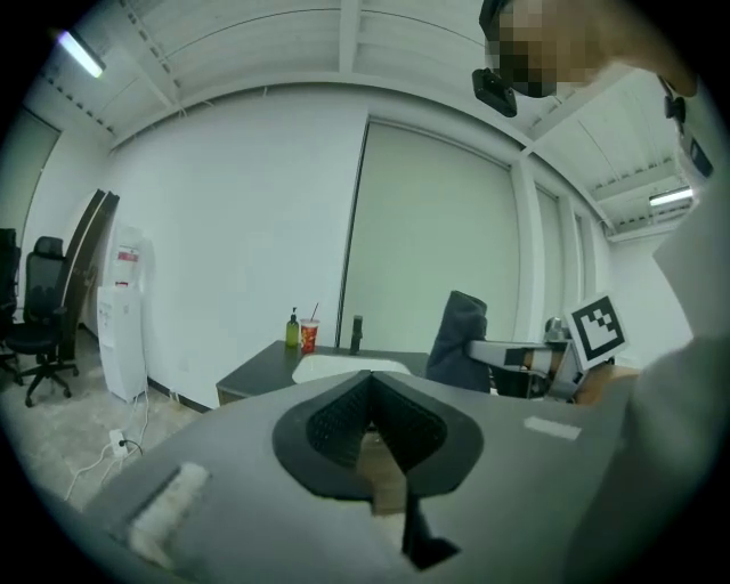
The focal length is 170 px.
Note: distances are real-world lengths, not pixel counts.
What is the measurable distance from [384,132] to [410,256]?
1.079 meters

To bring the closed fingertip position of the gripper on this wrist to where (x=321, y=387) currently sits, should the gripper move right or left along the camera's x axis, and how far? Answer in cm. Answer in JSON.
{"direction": "left", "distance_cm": 3.2}

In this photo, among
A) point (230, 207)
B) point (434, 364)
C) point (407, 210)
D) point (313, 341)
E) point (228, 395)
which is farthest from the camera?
point (407, 210)

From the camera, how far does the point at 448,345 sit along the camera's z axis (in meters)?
0.211

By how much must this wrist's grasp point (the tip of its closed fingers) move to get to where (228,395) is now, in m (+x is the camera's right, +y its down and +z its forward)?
(-0.374, 0.234, 0.233)

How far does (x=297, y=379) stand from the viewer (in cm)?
49.8

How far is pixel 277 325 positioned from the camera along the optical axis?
35.02 inches

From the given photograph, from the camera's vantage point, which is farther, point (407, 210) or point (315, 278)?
point (407, 210)

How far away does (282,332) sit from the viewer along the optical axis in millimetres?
891

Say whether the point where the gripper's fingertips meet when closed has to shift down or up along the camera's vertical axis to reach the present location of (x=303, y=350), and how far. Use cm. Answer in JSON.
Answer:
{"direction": "down", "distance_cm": 22.4}

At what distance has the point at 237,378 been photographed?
1.352 ft

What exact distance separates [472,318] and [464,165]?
1662mm

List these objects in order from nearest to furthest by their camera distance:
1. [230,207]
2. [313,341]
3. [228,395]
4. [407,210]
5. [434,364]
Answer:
[434,364]
[228,395]
[313,341]
[230,207]
[407,210]

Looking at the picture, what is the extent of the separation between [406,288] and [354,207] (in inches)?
24.82

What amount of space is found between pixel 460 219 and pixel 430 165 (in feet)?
1.642

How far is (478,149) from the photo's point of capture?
118.0 cm

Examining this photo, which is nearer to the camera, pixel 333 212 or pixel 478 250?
pixel 333 212

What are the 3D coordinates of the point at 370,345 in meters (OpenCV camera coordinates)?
(0.030, 0.385, 1.128)

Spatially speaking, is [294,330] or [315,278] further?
[315,278]

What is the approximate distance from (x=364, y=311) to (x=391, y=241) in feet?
1.683

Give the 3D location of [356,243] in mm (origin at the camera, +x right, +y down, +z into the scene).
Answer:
(-61, -298, 1121)

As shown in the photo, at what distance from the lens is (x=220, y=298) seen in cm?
84.4

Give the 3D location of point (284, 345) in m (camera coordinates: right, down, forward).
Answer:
(-0.393, 0.277, 0.767)

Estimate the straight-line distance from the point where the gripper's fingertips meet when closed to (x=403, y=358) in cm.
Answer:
70.4

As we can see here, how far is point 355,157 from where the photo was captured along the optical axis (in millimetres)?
949

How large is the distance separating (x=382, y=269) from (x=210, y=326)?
116.5 cm

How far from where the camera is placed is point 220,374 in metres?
0.832
